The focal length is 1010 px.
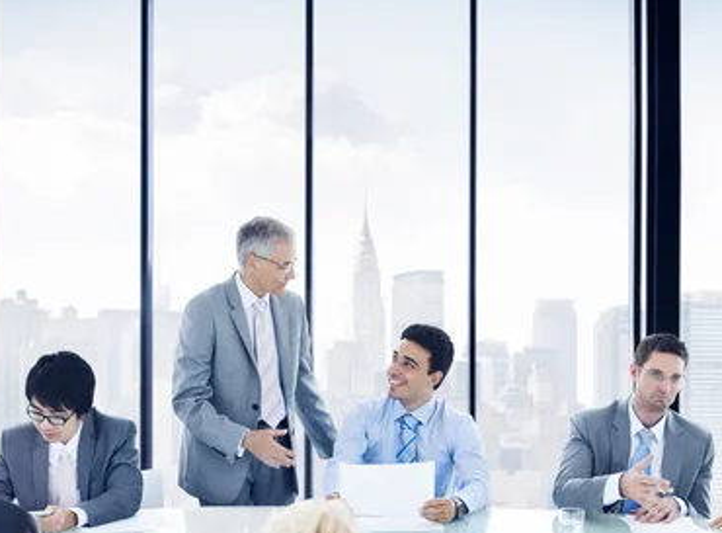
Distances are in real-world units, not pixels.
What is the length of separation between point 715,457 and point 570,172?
124 inches

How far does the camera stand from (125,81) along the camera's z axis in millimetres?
5294

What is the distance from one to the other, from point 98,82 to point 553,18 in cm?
294

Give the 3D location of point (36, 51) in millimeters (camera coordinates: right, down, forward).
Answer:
(-2000, -1318, 6233)

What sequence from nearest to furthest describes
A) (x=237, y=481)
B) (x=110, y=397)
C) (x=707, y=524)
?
(x=707, y=524), (x=237, y=481), (x=110, y=397)

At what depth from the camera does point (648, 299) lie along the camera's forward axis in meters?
5.00

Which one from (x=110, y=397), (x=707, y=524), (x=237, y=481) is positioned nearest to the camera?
(x=707, y=524)

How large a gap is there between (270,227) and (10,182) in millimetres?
2190

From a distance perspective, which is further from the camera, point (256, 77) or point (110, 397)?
point (256, 77)

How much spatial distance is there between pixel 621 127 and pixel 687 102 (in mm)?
352

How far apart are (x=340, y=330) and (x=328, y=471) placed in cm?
190

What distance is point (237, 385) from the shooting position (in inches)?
162

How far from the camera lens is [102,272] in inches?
228

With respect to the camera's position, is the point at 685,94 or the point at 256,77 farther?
the point at 256,77

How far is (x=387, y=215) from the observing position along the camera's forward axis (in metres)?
6.06

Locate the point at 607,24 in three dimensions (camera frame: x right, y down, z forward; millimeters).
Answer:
(1552, -1518, 6465)

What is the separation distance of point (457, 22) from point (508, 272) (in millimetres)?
1381

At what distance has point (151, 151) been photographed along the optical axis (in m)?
5.25

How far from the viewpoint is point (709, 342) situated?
528cm

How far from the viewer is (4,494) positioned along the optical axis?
11.1 ft

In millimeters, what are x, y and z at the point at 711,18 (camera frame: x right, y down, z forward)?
(1889, -1333, 5558)

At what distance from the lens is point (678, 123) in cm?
502

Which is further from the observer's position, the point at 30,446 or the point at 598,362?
the point at 598,362
